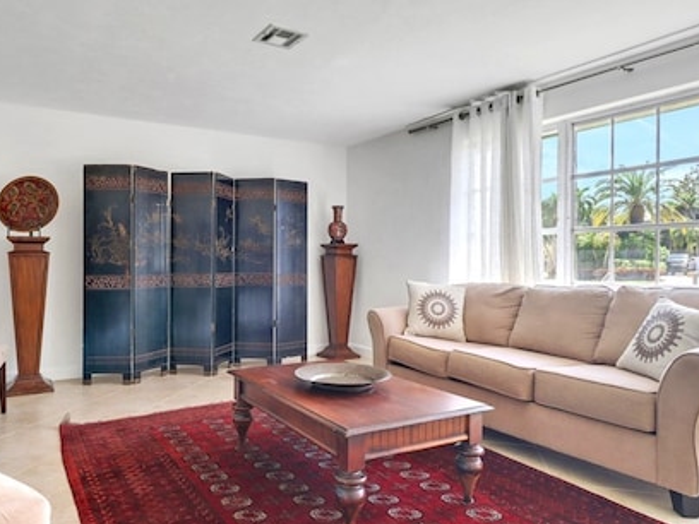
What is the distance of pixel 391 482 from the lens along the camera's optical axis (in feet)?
7.68

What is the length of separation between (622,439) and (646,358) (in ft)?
1.48

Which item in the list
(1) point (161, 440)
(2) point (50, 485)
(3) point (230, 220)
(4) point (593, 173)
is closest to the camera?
(2) point (50, 485)

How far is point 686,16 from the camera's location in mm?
2951

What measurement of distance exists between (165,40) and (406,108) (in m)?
2.16

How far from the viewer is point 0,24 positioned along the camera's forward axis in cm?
273

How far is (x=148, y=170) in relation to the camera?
14.1ft

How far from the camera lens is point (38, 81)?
140 inches

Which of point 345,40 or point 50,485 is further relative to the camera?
point 345,40

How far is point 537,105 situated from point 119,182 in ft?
10.7

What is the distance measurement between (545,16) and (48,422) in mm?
3684

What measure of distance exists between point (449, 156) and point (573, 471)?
113 inches

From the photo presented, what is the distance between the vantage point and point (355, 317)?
5.79 meters

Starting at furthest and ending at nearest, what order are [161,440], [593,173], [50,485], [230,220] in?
[230,220] → [593,173] → [161,440] → [50,485]

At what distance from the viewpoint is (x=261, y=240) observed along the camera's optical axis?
16.2 ft

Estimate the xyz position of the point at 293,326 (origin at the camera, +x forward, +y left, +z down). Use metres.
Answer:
(5.15, 0.58, 0.66)

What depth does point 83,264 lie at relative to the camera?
4244mm

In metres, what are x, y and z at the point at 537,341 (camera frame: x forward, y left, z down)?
(3.28, -1.14, 0.50)

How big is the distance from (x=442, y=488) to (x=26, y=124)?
165 inches

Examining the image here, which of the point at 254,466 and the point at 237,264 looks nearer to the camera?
the point at 254,466

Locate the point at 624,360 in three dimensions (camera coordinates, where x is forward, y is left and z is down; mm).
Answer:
(2687, -1359, 500)

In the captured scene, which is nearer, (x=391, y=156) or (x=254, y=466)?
(x=254, y=466)

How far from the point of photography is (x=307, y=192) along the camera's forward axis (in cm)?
538
